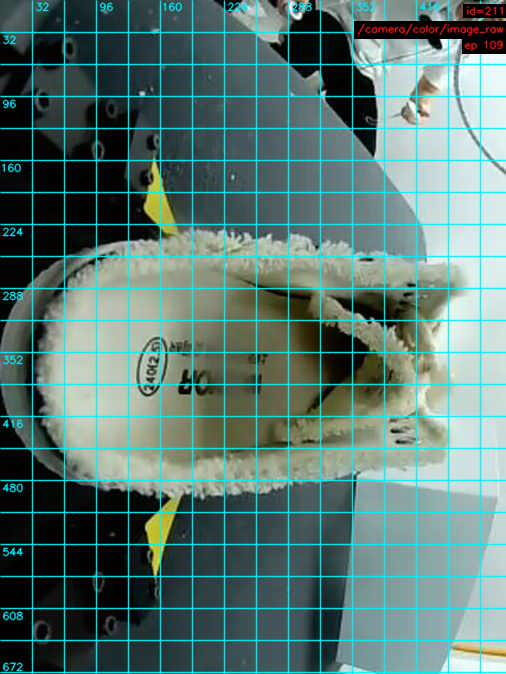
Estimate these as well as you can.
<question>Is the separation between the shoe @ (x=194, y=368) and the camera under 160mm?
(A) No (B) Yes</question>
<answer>B</answer>
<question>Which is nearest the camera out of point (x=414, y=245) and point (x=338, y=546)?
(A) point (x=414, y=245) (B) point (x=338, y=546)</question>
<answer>B</answer>
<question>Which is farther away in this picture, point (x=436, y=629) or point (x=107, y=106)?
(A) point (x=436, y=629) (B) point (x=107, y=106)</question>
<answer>A</answer>
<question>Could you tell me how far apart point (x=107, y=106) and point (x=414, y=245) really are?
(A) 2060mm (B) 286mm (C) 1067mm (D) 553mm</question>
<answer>D</answer>
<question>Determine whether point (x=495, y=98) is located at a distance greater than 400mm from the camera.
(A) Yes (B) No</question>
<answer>A</answer>
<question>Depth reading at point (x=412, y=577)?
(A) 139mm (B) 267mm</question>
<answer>B</answer>
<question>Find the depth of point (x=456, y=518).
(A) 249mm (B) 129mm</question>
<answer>A</answer>
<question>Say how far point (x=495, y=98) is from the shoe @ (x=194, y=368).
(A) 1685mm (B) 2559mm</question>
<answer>A</answer>
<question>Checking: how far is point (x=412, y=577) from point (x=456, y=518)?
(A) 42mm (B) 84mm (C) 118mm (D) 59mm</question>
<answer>B</answer>
